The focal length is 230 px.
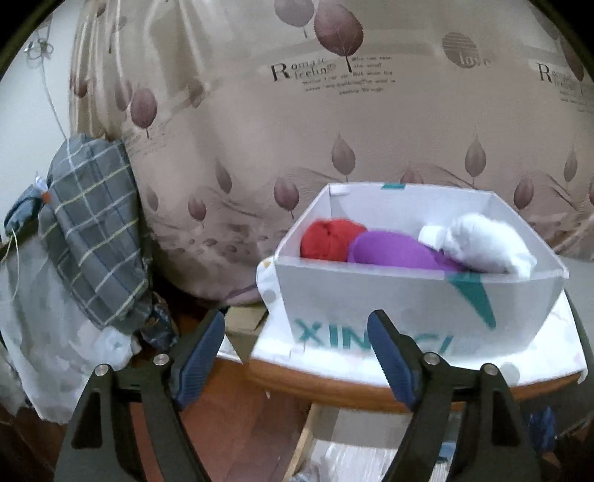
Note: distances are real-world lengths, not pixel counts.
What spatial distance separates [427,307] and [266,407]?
0.649 meters

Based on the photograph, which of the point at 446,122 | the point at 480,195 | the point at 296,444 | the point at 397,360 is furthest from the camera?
the point at 296,444

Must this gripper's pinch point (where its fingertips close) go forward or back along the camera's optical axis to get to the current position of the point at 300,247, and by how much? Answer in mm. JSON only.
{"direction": "forward", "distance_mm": 111}

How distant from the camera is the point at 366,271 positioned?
161 millimetres

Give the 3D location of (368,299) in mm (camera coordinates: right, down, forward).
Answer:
(58, 38, 174)

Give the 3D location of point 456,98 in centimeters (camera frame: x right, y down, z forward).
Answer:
(30.6, -29.3, 27.9)

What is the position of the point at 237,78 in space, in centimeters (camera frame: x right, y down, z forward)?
(-13.1, -38.5, 38.7)

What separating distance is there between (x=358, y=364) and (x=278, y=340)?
96 mm

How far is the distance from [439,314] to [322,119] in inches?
16.36

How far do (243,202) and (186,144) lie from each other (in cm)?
23.0

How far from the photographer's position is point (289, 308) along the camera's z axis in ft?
0.712

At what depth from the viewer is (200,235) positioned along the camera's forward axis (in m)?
0.662

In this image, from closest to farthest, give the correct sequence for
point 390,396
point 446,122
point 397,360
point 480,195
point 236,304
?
point 397,360 < point 390,396 < point 480,195 < point 446,122 < point 236,304

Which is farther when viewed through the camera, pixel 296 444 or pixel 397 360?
pixel 296 444

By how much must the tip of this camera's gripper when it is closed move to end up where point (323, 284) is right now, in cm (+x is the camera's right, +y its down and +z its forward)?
(2.2, -0.8, 5.3)

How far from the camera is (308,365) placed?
217 mm

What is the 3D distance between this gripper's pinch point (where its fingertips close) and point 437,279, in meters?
0.102

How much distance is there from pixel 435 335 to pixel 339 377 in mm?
101

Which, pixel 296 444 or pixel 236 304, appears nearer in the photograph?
pixel 296 444

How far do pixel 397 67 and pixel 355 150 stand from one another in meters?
0.205

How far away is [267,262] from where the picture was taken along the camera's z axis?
54.8 cm

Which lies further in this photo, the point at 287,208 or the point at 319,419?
the point at 287,208

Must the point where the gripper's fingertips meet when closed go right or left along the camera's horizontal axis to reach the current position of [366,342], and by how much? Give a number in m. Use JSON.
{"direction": "right", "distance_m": 0.070}

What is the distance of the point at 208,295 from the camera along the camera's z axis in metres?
0.768

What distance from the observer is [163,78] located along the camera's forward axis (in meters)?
0.404

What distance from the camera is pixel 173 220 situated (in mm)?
635

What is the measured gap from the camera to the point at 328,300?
0.628ft
